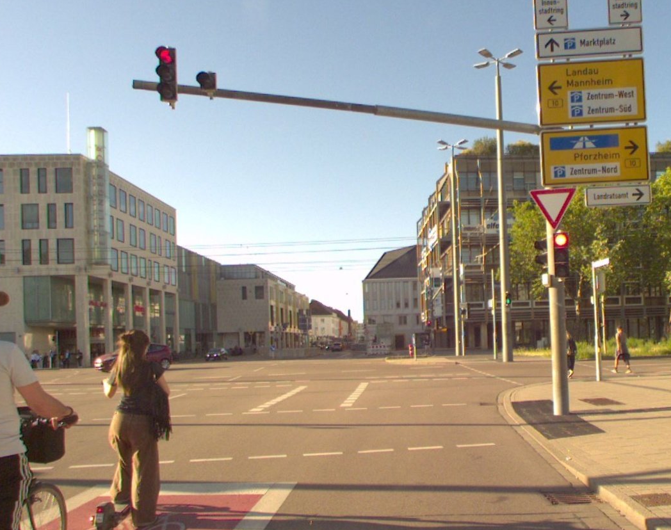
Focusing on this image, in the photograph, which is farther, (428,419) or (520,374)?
(520,374)

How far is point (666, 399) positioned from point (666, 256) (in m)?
52.3

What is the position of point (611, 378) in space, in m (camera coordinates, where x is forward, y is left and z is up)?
(18.00, -8.55, -3.43)

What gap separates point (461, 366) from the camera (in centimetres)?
2610

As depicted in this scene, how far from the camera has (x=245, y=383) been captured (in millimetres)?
21422

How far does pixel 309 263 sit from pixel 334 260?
140 cm

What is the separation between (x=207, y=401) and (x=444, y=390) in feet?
19.8

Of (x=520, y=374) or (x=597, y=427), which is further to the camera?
(x=520, y=374)

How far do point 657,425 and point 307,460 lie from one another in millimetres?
5186

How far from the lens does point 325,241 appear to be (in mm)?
34627

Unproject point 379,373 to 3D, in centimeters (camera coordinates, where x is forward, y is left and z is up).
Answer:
(2383, -181, -420)

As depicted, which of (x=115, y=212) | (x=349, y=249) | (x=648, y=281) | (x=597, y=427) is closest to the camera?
(x=597, y=427)

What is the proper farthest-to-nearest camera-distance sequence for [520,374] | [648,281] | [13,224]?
[13,224], [648,281], [520,374]

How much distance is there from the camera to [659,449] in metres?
6.91

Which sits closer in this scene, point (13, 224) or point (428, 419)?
point (428, 419)

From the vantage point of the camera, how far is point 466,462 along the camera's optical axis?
697 centimetres

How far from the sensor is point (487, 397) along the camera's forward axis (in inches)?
547

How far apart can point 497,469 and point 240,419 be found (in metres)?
6.11

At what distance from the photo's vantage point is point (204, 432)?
33.2 ft

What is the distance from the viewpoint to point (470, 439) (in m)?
8.54

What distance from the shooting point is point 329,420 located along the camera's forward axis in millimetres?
11137

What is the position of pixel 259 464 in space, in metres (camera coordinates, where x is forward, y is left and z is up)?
(7.42, 0.88, -2.37)

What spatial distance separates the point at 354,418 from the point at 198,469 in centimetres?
448
